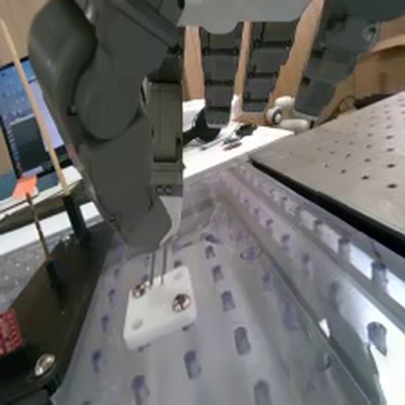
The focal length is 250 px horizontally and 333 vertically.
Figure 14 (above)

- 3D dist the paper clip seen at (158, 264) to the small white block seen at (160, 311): 0.059 m.
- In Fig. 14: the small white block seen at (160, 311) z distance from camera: 0.136 m.
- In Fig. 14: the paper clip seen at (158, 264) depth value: 0.193 m.
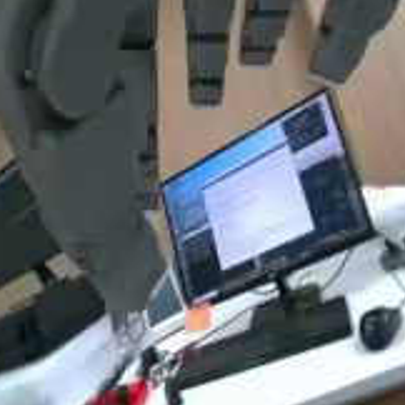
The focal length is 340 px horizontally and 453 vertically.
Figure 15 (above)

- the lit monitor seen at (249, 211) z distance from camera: 0.998 m.
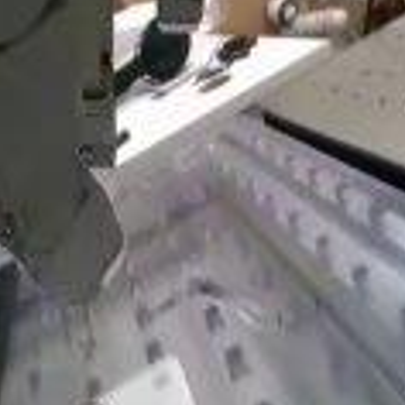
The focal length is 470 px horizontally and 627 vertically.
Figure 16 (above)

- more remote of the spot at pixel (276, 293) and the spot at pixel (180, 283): The spot at pixel (180, 283).
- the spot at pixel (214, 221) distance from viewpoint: 0.247 m.
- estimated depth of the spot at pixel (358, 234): 0.191 m.
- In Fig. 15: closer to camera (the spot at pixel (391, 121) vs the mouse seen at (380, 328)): The mouse seen at (380, 328).
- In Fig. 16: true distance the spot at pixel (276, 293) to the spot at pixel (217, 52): 0.758 m.
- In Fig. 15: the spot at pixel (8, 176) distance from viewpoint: 1.314 m.
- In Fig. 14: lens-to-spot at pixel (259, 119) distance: 2.580 m.
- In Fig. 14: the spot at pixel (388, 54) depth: 2.412 m.
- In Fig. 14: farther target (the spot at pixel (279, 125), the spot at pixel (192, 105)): The spot at pixel (279, 125).
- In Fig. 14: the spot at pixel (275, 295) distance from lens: 0.130 m.
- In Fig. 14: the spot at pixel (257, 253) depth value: 0.165 m.
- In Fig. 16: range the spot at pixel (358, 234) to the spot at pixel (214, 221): 0.078 m.
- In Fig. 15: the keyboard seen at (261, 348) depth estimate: 0.781 m.
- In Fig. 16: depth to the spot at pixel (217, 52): 0.901 m.
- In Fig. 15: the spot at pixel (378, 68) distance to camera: 2.269 m.
